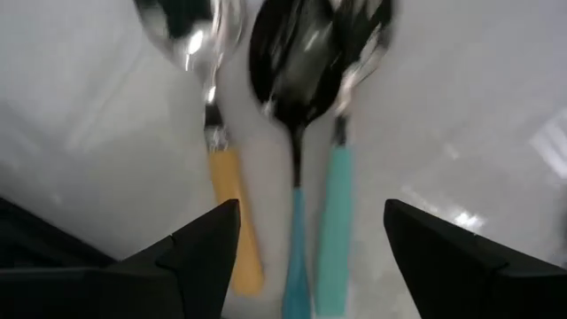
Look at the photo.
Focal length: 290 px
If the camera pans right, does the spoon near column 193, row 27 leave the frame later or earlier than whatever is at the centre right now?
=> earlier
Which way do you tap the spoon near column 193, row 27, left or right in this view, to close the gap between it and the teal handle near column 335, row 234?
=> right
If fog creeps into the image from the bottom edge, which of the spoon near column 193, row 27 or the teal handle near column 335, row 234 is swallowed first?
=> the teal handle
